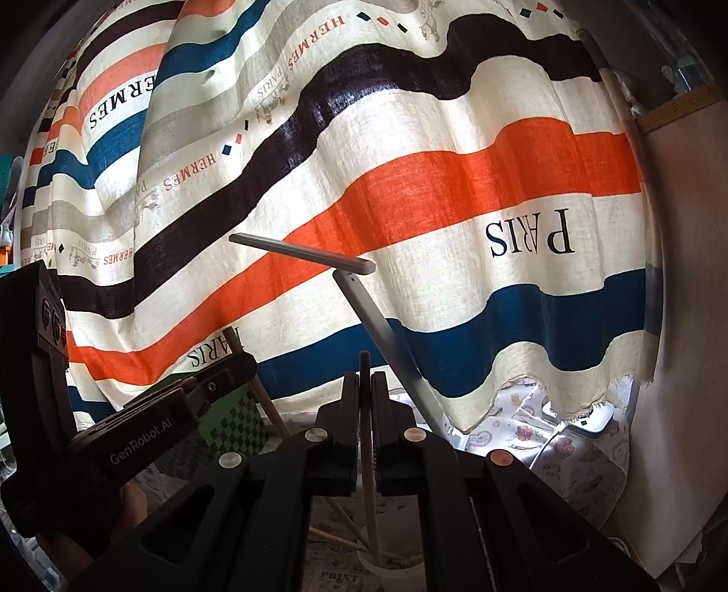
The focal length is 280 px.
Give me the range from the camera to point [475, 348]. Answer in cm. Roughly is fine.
23 cm.
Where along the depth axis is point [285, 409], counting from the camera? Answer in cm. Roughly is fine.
40 cm.
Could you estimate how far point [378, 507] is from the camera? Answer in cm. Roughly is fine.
28 cm.
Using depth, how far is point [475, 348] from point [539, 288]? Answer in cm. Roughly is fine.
8 cm.
